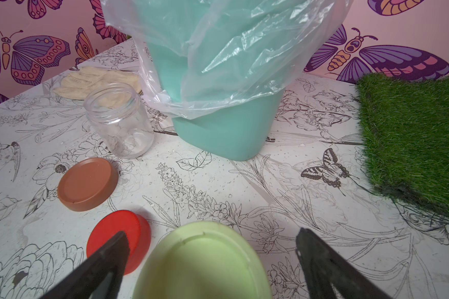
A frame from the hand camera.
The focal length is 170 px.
Should the robot move its gripper left or right to get away from the brown lid at x=87, y=184? right
Is the hand placed to the right of the red lid at x=122, y=220? Answer yes or no. yes
moving the emptied jar right: does that increase its distance from the gripper? Answer yes or no. no
In the wrist camera image, which vertical direction is the emptied jar from the red lid at x=122, y=220? Reply with down or up. up
